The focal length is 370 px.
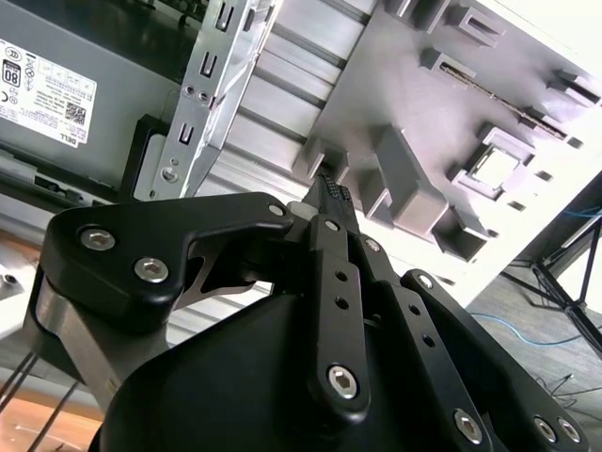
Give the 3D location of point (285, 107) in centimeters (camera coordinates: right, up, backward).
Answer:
(-1.4, 11.1, -35.5)

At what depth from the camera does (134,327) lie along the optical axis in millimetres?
72

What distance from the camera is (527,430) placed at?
7.7 cm

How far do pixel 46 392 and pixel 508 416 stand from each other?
1.132 metres

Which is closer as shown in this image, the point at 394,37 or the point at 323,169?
the point at 394,37

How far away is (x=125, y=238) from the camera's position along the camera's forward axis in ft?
0.256

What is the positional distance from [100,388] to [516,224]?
445mm

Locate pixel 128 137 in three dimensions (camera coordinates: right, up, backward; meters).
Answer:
(-0.097, 0.049, -0.209)

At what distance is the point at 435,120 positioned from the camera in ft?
1.145

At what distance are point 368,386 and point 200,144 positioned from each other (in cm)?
16.7

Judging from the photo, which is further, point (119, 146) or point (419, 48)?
point (419, 48)

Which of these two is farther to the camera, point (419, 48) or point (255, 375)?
point (419, 48)

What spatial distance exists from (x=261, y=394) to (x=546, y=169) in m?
0.415

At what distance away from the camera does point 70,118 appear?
20.4 centimetres

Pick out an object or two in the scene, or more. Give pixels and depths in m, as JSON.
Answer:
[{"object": "cpu", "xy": [496, 167], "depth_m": 0.357}]

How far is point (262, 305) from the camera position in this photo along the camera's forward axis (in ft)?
0.274

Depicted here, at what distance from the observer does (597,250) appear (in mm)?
1279

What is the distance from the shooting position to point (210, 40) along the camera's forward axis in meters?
0.168
